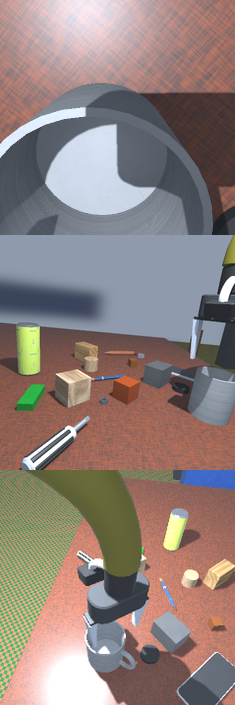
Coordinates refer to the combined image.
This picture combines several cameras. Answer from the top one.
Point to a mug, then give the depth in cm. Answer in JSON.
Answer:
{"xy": [94, 214], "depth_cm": 21.3}

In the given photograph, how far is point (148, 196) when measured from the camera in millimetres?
211

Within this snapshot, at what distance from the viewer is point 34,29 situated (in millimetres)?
198

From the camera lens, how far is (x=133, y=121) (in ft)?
0.370

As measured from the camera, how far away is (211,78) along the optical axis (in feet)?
0.666

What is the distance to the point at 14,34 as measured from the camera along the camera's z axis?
198mm

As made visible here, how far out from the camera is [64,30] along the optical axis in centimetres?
19.8
